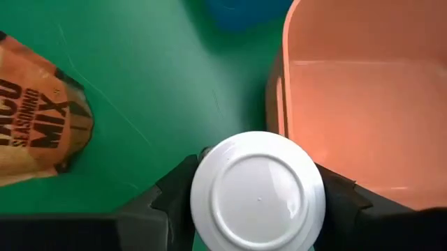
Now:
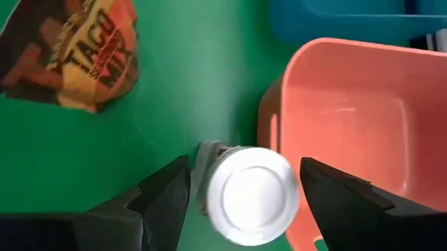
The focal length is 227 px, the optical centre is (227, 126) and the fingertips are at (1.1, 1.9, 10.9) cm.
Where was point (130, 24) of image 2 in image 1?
[46, 77]
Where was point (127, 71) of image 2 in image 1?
[70, 123]
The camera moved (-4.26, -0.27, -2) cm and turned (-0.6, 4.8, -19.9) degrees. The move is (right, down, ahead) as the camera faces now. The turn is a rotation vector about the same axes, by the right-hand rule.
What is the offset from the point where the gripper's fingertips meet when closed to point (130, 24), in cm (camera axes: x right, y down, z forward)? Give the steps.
Same point in image 1: (46, 77)
Lens distortion: small
With the camera's turn undone = (46, 77) rotated by (0.6, -4.8, 19.9) degrees = (43, 4)
Shift in x = 43 - 130 = -87 px
Pixels from centre = 43 - 227 = -184 px
Depth = (focal length * move right - pixels from centre * move ahead) / shift = (227 * (-4.26) - (-184) * (-2)) / (-87) = (-967.02 - 368) / (-87) = -1335.02 / (-87) = 15.3 cm
Right of the camera = (x - centre x) * depth / focal length = (130 - 227) * 15.3 / 227 = -6.5 cm
Down from the camera = (y - centre y) * depth / focal length = (24 - 126) * 15.3 / 227 = -6.9 cm
Offset = (right, down, depth) - fingertips = (-6.5, -6.9, 15.3) - (1.1, 1.9, 10.9) = (-7.6, -8.8, 4.4) cm
Is that point where the fingertips would close? no
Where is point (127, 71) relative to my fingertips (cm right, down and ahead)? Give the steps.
Same point in image 1: (70, 123)
Lens distortion: small
With the camera's turn undone = (70, 123) rotated by (0.6, -4.8, 19.9) degrees = (52, 60)
Shift in x = 52 - 127 = -75 px
Pixels from centre = 52 - 227 = -175 px
Depth = (focal length * move right - pixels from centre * move ahead) / shift = (227 * (-4.26) - (-175) * (-2)) / (-75) = (-967.02 - 350) / (-75) = -1317.02 / (-75) = 17.6 cm
Right of the camera = (x - centre x) * depth / focal length = (127 - 227) * 17.6 / 227 = -7.8 cm
Down from the camera = (y - centre y) * depth / focal length = (71 - 126) * 17.6 / 227 = -4.3 cm
Offset = (right, down, depth) - fingertips = (-7.8, -4.3, 17.6) - (1.1, 1.9, 10.9) = (-8.9, -6.2, 6.7) cm
Is that point where the fingertips would close? no
